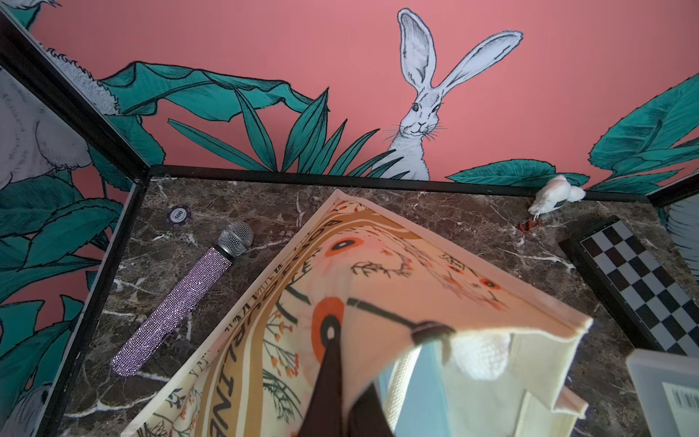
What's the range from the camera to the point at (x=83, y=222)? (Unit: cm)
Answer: 40.8
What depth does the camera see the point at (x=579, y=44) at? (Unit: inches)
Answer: 12.5
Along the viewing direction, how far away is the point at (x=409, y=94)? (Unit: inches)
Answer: 14.9
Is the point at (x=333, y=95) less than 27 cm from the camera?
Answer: No.
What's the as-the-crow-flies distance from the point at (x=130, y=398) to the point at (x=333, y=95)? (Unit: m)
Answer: 0.494
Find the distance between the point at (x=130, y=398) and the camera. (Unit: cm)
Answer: 33.5
